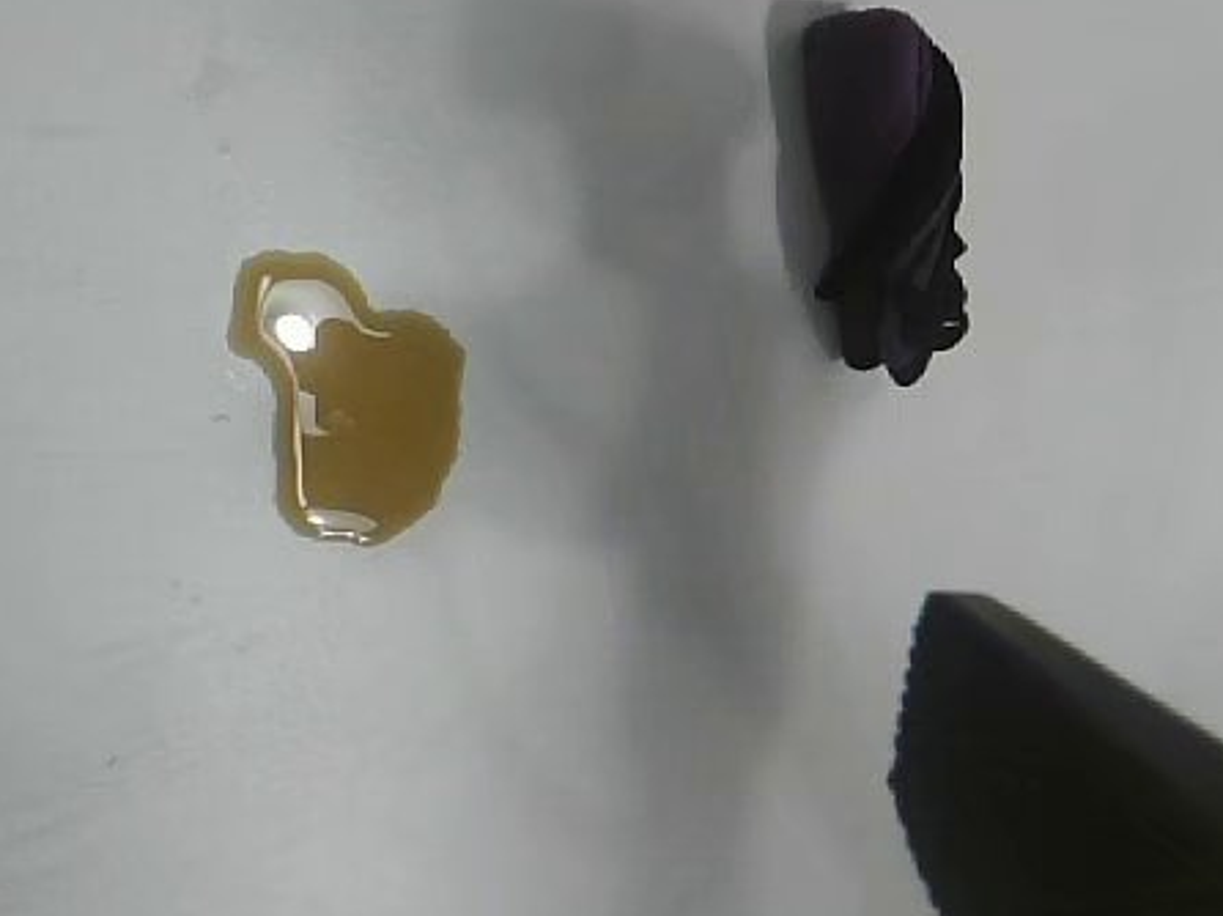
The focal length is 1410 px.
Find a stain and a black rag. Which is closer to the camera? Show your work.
Stain: at (352, 412), depth ≈ 33.3 cm
Black rag: at (884, 190), depth ≈ 40.1 cm
Compare the depths: 33.3 < 40.1
Closer to the camera: stain
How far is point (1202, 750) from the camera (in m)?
0.09
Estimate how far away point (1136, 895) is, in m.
0.09
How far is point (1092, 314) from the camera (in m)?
0.52
